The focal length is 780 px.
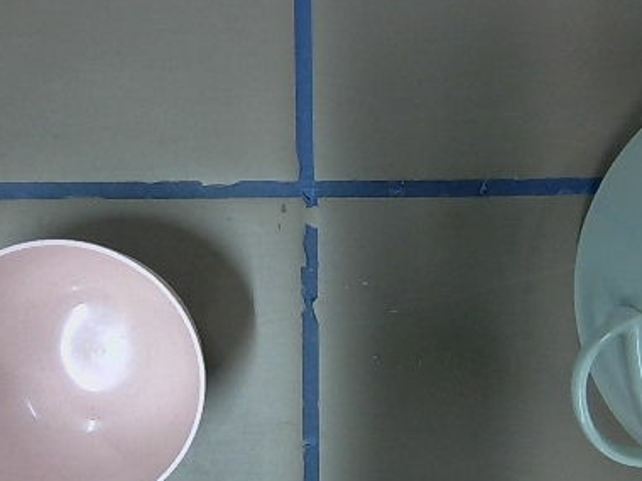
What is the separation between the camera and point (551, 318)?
1.538ft

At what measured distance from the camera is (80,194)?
468 millimetres

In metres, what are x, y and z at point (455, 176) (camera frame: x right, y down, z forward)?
(0.079, -0.038, 0.461)

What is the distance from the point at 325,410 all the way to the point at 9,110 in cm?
25.9

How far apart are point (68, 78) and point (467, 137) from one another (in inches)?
9.23

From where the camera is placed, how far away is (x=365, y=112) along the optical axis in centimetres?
45.9

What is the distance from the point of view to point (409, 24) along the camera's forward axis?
0.453 m

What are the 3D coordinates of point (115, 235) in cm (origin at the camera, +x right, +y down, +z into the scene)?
(-12.2, -0.3, 47.0)

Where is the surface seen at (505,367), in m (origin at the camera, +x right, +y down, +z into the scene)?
(0.112, 0.077, 0.472)

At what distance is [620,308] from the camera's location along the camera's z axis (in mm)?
366

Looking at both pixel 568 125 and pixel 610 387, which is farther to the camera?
pixel 568 125

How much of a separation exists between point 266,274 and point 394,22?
0.540 ft

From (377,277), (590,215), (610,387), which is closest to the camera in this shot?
(610,387)

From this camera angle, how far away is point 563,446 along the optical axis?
476mm

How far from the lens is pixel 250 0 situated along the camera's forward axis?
0.454 m

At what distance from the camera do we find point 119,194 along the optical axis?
0.467m

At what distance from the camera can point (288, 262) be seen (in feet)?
1.538

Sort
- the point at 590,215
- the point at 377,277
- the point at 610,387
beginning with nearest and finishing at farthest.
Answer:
the point at 610,387 → the point at 590,215 → the point at 377,277

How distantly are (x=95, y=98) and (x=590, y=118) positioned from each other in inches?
11.35

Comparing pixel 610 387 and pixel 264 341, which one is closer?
pixel 610 387

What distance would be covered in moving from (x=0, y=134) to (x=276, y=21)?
0.572ft

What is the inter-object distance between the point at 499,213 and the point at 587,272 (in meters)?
0.064
